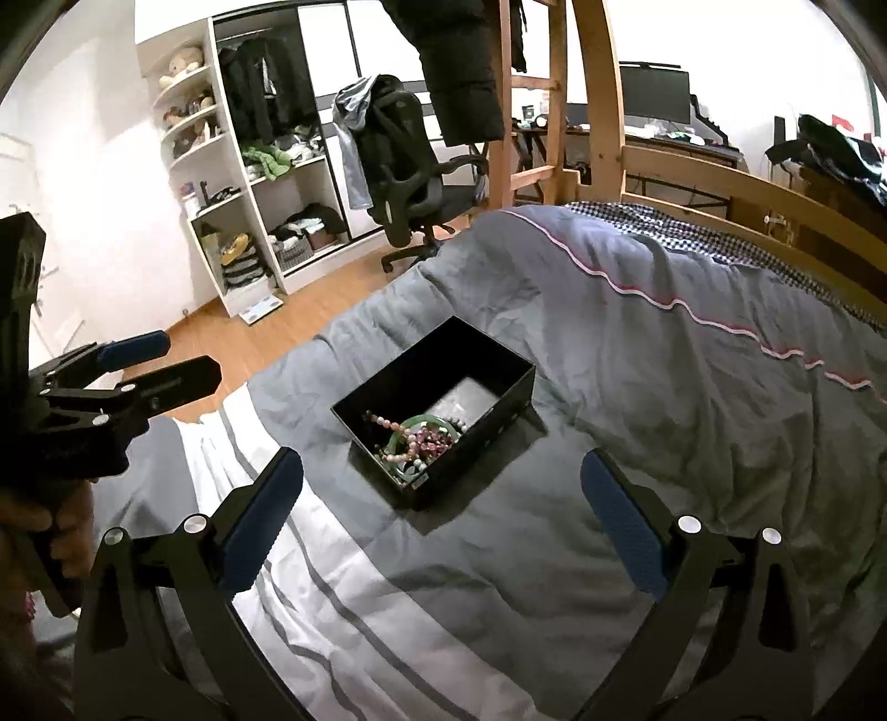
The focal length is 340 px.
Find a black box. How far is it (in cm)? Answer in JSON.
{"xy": [457, 371], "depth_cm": 41.7}
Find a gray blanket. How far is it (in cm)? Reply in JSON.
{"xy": [734, 396], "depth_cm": 28.5}
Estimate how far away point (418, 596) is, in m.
0.222
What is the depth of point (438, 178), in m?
1.401
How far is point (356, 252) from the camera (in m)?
2.220
